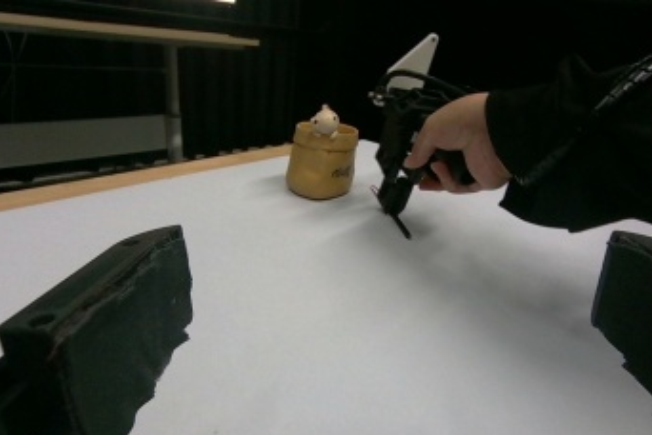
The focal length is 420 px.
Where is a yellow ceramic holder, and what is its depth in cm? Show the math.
Position in the image: (321, 174)
Edge pixels: (290, 157), (353, 164)
Size in the image = √((353 - 290)² + (164 - 157)²) = 63 px
Actual size ≈ 7.4 cm
Distance from the camera = focal length × actual size / size in the image = 420 × 7.4 / 63 = 49.3 cm
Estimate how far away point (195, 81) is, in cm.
210.4
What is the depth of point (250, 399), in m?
0.221
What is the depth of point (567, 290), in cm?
37.1
